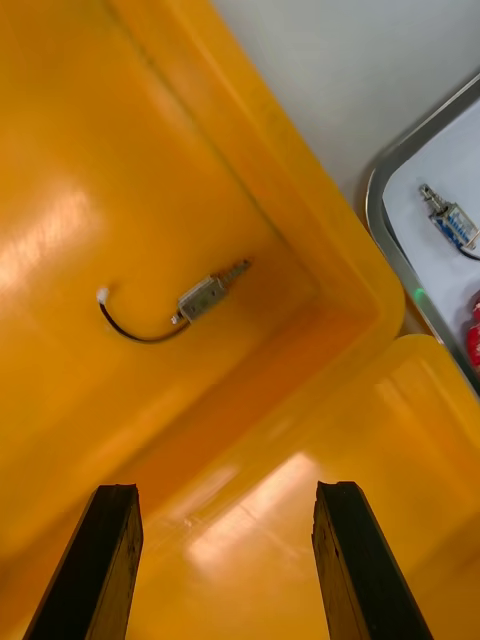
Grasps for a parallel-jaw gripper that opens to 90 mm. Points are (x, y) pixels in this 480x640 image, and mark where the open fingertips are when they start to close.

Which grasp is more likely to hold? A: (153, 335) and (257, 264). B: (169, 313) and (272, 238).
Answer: A

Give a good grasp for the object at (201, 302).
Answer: [[184, 272], [219, 316]]

